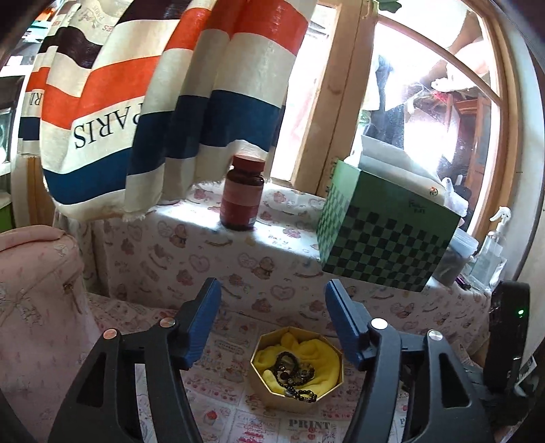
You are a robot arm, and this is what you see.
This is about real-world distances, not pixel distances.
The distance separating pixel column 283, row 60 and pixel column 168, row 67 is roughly 5 inches.
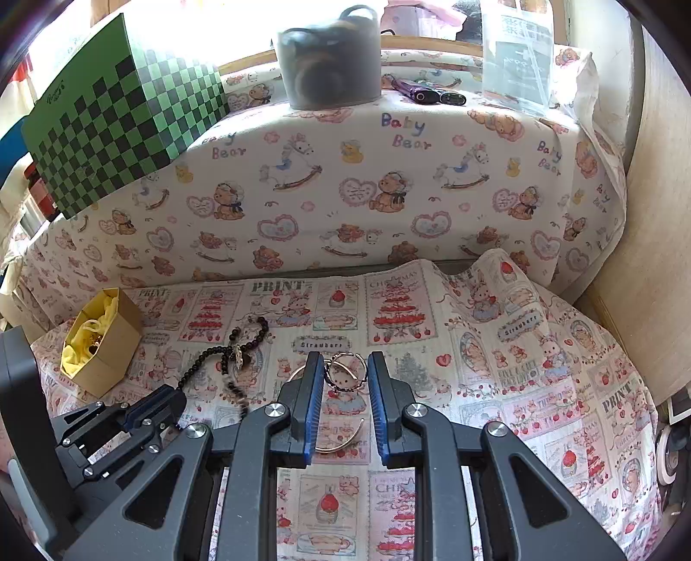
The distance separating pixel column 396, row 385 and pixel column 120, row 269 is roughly 14 inches.
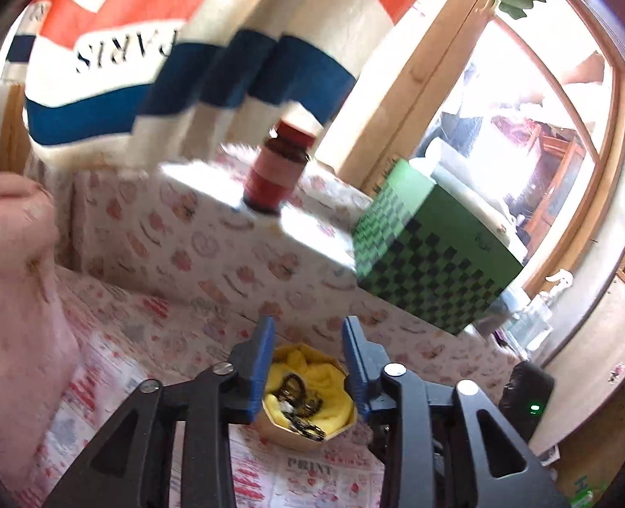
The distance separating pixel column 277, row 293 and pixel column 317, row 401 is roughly 6 inches.
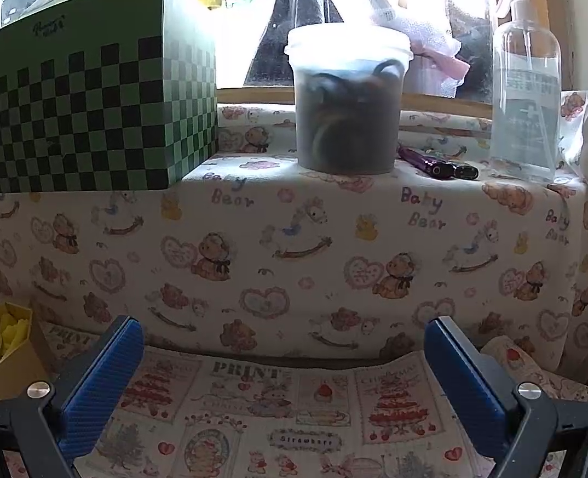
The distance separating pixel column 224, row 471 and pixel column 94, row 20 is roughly 11 inches.
